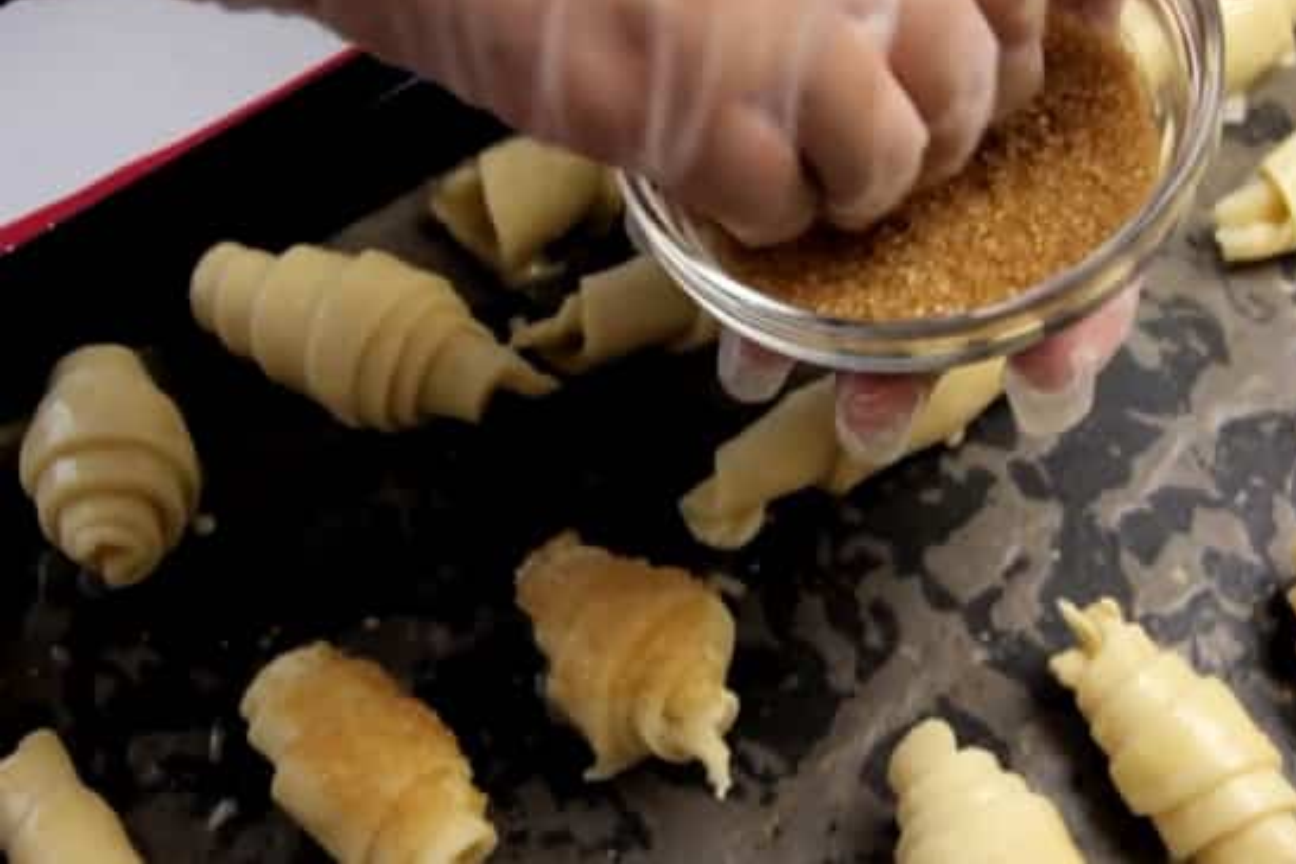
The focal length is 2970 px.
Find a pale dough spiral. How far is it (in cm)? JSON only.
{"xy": [632, 656], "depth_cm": 60.0}
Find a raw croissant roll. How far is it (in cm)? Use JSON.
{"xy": [359, 333], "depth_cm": 63.1}
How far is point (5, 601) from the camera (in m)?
0.638
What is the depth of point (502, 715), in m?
0.621
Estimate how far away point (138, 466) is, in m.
0.624
